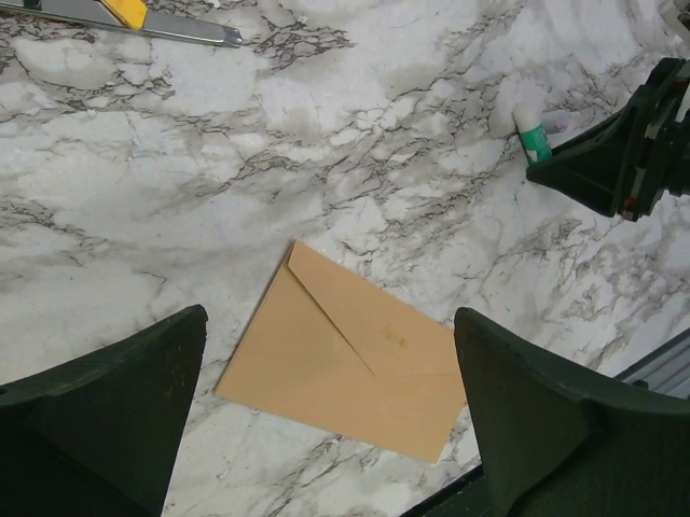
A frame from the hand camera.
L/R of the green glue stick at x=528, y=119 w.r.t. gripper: Right.
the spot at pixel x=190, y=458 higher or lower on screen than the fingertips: Lower.
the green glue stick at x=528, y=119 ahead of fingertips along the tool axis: 251 mm.
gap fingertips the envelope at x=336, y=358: 164 mm.
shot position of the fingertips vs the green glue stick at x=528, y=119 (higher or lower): Lower.
